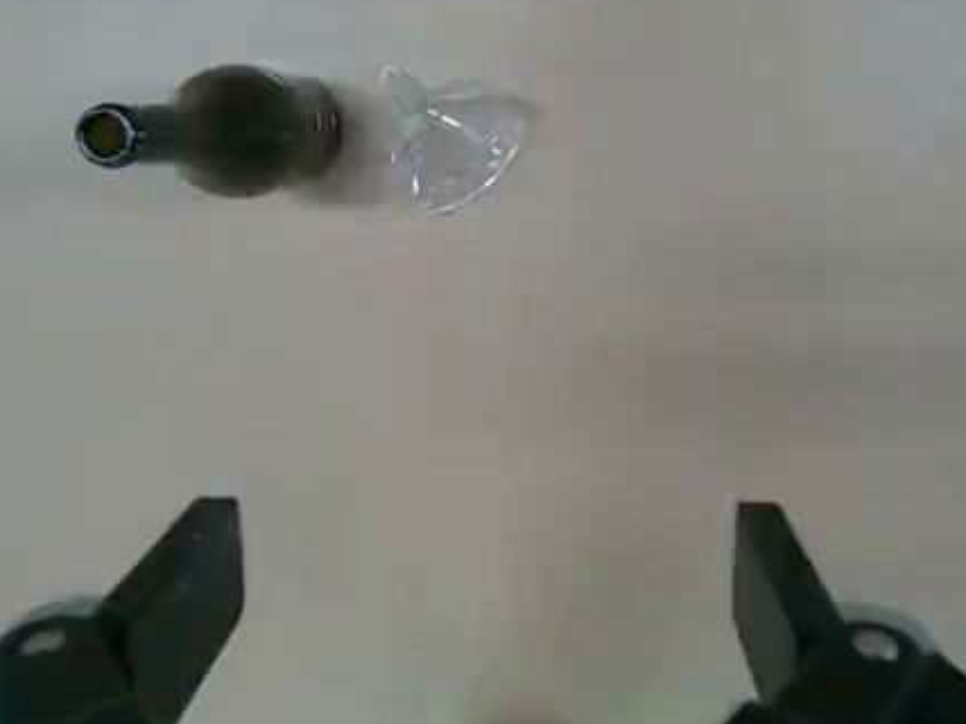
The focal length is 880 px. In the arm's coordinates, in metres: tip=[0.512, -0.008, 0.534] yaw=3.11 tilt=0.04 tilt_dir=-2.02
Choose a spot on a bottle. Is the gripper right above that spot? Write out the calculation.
Bottle: at (247, 132)
Spot straight below the gripper: (529, 237)
Gap right in the picture: about -0.166 m
Gap up in the picture: about 0.080 m
Picture right, in the arm's axes = (cos(yaw), sin(yaw)) = (cos(3.11), sin(3.11)) = (-1.000, 0.032)
Picture up, in the arm's axes = (-sin(yaw), cos(yaw)) = (-0.032, -1.000)
Move = gap right * picture right + gap up * picture up = -0.166 * (-1.000, 0.032) + 0.080 * (-0.032, -1.000) = (0.163, -0.085) m
Goal = tip + move = (0.512, -0.008) + (0.163, -0.085) = (0.675, -0.093) m
Length of the move = sqrt(0.163^2 + (-0.085)^2) = 0.184 m
Lined up (within 0.02 m)? 0.184 >= 0.02, so no
